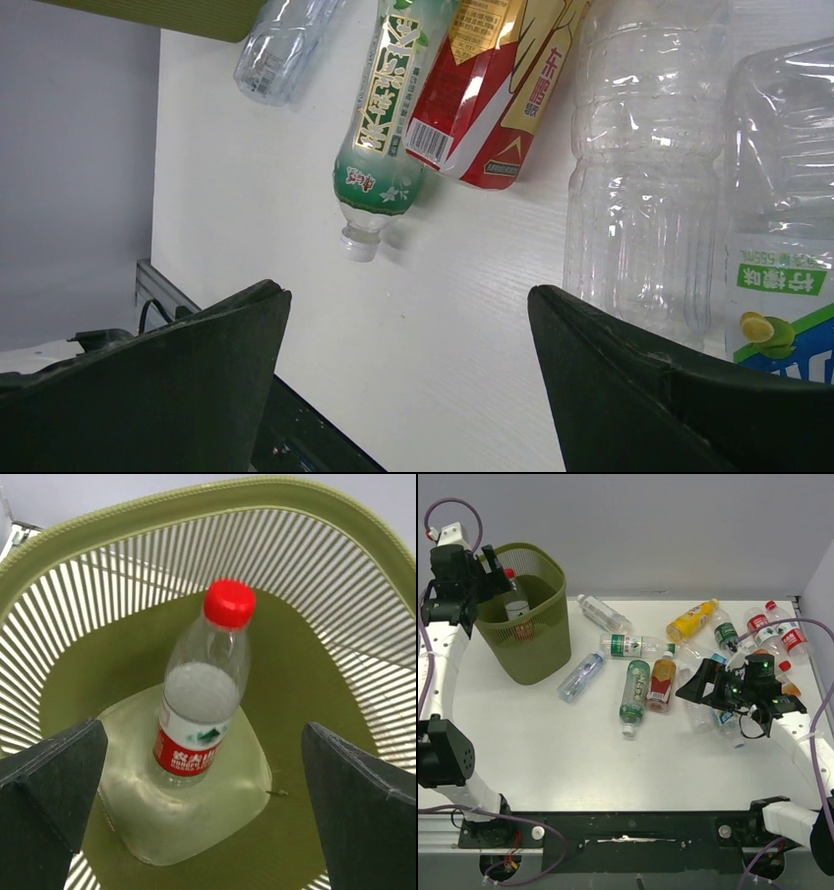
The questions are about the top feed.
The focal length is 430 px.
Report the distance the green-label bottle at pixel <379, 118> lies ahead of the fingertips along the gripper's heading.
6.0 in from the fingertips.
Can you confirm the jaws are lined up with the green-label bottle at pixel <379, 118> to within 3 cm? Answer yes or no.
no
